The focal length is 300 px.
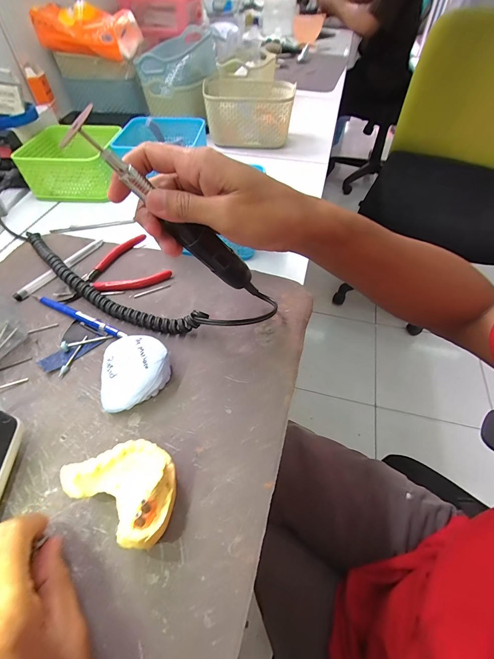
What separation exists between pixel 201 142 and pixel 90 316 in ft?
1.297

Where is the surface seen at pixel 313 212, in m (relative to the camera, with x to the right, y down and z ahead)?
(0.049, -0.086, 0.223)

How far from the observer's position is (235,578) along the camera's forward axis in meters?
0.191

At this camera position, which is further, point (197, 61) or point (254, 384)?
point (197, 61)

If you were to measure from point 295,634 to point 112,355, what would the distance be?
1.341 ft

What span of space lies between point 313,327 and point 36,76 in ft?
3.355

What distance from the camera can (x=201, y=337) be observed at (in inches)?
12.22

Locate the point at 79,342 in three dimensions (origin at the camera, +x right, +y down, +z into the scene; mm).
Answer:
(-165, 13, 298)

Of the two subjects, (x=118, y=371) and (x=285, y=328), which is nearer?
(x=118, y=371)

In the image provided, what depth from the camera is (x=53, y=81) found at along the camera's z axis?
0.596m

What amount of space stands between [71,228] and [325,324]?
37.23 inches

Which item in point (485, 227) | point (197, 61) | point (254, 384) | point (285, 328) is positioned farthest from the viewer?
point (485, 227)

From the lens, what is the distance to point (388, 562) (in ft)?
1.224

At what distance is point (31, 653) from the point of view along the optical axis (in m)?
0.124

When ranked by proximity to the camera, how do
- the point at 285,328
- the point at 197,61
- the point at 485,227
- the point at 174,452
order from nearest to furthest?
the point at 174,452 → the point at 285,328 → the point at 197,61 → the point at 485,227

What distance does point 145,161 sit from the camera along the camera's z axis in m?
0.211

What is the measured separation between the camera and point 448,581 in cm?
27.5

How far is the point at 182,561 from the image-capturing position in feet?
0.643

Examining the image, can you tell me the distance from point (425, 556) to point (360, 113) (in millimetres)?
1809

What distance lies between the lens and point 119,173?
204mm

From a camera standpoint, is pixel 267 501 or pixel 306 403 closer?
pixel 267 501

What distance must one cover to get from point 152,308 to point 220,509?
21.1cm

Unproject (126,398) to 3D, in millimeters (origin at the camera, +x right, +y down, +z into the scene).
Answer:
(-99, 56, 246)
